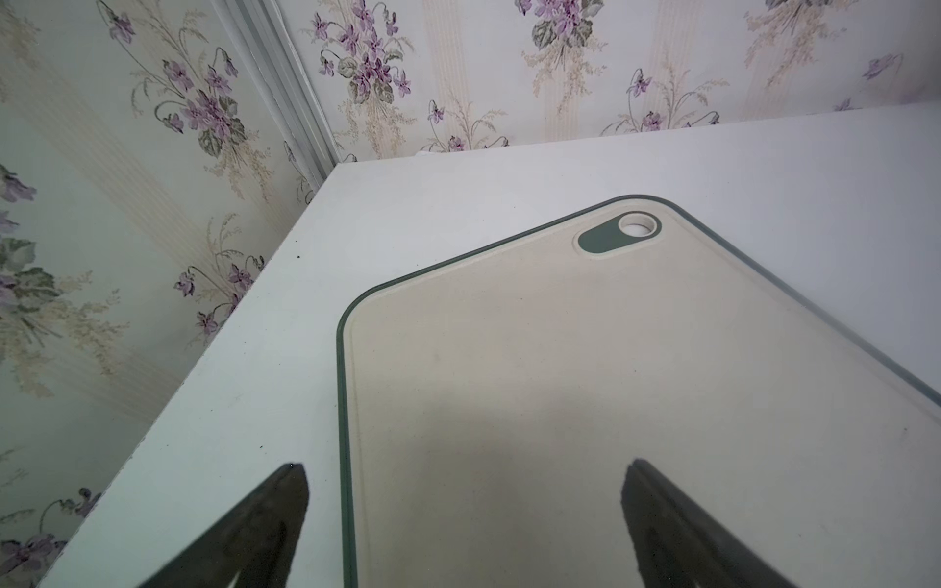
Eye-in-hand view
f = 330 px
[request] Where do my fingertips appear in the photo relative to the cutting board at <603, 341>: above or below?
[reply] below
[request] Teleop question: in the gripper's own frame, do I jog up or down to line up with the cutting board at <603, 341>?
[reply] down
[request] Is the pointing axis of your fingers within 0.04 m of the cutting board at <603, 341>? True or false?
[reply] false
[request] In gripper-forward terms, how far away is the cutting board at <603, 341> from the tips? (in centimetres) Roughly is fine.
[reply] 11 cm
